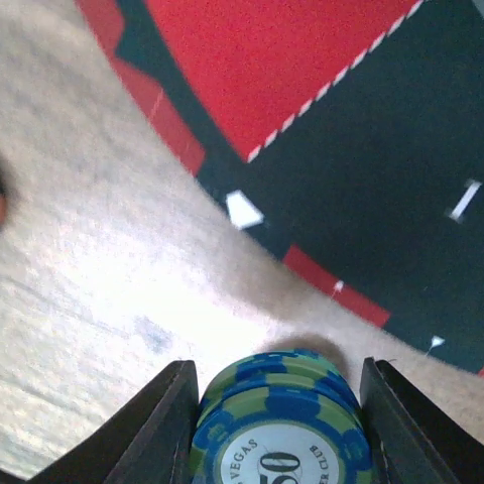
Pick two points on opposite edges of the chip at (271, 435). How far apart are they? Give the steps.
Actual size ≈ 3.4 cm
Edges: (195, 435), (364, 435)
Apparent size = 364 - 195 = 169 px
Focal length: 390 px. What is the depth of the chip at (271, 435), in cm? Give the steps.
Depth = focal length × actual size / apparent size = 390 × 3.4 / 169 = 7.8 cm
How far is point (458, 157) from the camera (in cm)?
13.1
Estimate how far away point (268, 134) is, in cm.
13.2
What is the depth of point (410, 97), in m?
0.128
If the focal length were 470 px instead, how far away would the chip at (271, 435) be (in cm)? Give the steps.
Depth = focal length × actual size / apparent size = 470 × 3.4 / 169 = 9.5 cm
